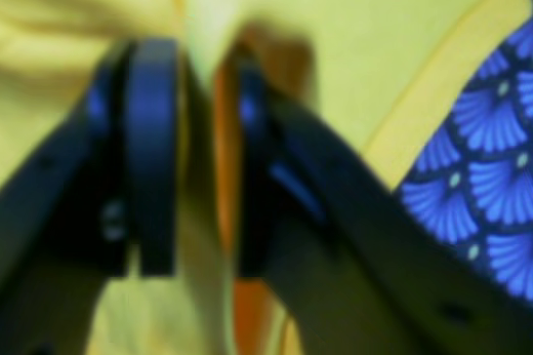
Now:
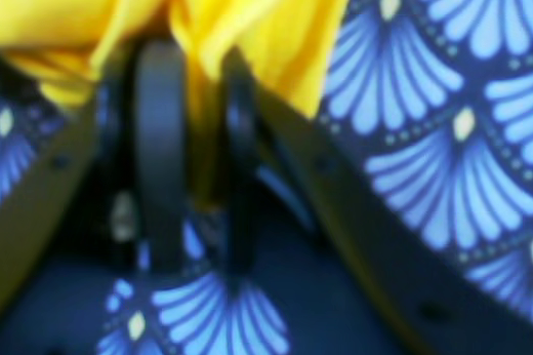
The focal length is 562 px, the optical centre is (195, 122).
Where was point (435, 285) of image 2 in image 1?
on the gripper
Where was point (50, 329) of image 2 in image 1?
on the gripper
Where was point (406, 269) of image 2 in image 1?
on the gripper
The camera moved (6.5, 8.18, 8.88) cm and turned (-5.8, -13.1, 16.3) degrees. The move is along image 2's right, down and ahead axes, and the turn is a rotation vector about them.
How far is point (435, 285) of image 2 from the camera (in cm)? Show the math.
In image 1: it moves with the camera, so can't triangulate
Estimated depth: about 6.2 cm
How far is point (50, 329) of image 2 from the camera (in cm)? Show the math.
In image 1: it moves with the camera, so can't triangulate
Estimated depth: about 6.9 cm
